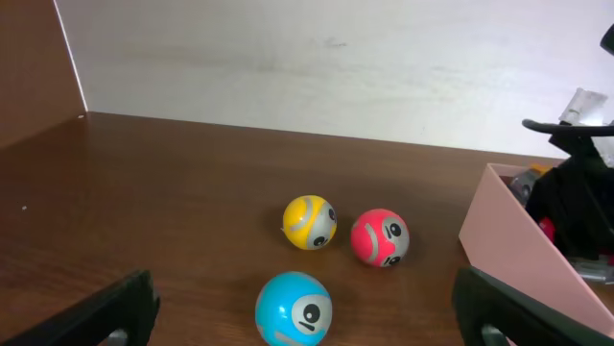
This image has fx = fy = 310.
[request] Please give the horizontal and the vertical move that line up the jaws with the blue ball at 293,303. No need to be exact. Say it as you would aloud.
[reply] Left by one centimetre, down by eleven centimetres.
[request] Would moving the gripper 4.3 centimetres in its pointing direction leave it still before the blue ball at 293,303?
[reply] Yes.
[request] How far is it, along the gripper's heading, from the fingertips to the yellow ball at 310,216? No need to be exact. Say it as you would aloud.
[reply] Twenty centimetres.
